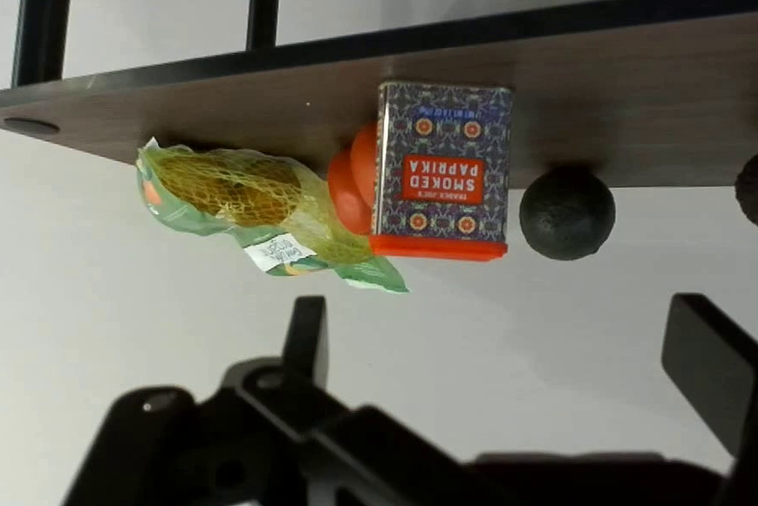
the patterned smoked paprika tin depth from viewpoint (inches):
11.4
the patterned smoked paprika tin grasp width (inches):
2.3
